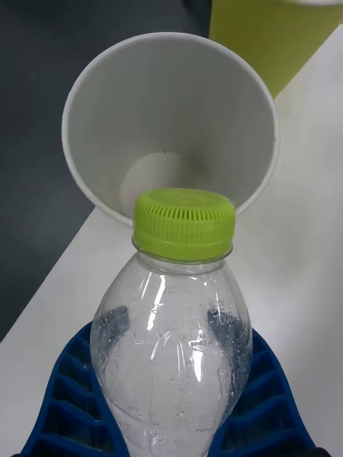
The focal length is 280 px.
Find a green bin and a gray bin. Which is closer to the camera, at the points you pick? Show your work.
Green bin: at (271, 35), depth: about 34.8 cm
Gray bin: at (172, 121), depth: about 41.9 cm
Compare the depths: 34.8 < 41.9
Closer to the camera: green bin
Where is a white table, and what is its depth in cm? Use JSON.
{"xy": [315, 235], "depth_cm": 49.5}
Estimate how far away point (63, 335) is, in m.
0.448
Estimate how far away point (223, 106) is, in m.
0.343
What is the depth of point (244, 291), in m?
0.472
